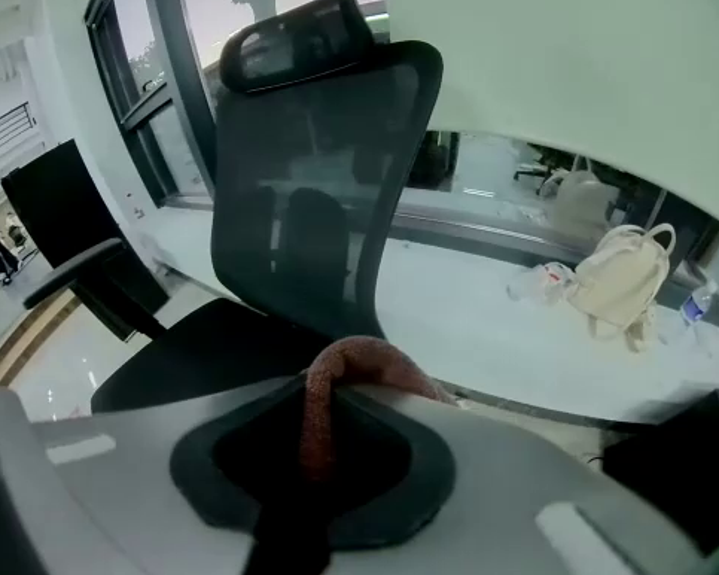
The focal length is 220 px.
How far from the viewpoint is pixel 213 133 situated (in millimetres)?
726

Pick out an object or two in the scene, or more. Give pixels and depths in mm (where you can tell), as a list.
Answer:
- pale ledge (493, 337): 505 mm
- white bag (605, 270)
- mesh backrest (316, 175)
- seat (204, 353): 415 mm
- reddish-brown cloth (319, 407)

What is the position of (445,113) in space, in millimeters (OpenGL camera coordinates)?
(186, 341, -368)

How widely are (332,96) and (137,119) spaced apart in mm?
1489

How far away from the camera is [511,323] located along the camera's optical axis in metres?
0.508

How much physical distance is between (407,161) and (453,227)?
450 mm

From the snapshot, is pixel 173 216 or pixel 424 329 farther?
pixel 173 216

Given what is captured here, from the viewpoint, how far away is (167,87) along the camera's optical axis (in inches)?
20.56

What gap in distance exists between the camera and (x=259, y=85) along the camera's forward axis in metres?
0.320

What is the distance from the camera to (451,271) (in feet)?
2.077

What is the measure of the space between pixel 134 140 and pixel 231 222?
5.207 feet

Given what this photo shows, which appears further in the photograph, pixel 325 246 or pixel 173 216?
pixel 173 216

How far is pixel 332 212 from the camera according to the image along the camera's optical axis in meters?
0.366

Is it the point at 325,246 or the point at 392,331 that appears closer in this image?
the point at 325,246

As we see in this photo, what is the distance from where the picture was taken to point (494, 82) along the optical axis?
28.8cm

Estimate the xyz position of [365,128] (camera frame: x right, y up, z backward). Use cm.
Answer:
(1.6, 24.7, -30.3)

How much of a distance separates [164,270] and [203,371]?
1.512 metres

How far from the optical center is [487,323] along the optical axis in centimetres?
52.1
